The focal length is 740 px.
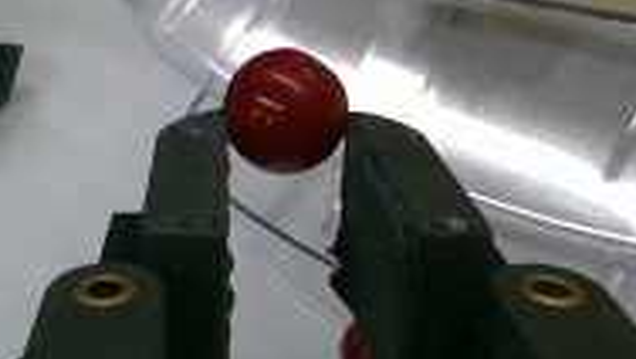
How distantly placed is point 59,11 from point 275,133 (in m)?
0.236

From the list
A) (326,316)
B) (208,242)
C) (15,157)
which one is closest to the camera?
(208,242)

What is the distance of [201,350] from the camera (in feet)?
0.252

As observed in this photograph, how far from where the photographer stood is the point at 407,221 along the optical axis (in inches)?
3.12

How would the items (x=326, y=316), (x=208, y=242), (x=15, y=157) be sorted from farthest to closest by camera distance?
(x=15, y=157) → (x=326, y=316) → (x=208, y=242)

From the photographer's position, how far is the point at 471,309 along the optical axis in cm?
8.0

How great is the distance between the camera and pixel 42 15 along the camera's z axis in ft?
1.000

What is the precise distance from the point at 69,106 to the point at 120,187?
4.9cm

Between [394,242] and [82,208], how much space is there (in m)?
0.182

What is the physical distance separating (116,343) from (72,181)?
200mm

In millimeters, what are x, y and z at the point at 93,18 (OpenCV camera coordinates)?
(-95, -68, 299)

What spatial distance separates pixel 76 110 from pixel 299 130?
187 mm

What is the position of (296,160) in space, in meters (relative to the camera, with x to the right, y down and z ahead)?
(-0.003, -0.003, 0.108)

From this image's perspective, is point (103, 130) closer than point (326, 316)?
No

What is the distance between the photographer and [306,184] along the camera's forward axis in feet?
0.779

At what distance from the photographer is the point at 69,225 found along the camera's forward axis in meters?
0.238

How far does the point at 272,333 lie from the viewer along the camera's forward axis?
209 mm

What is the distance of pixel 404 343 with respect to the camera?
8.1 centimetres

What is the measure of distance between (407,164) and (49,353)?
0.159 ft

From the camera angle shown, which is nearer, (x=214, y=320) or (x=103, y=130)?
(x=214, y=320)

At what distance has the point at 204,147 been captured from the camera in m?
0.093

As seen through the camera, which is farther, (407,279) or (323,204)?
(323,204)

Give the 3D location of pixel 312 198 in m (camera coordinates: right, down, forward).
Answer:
(-0.002, 0.006, 0.234)
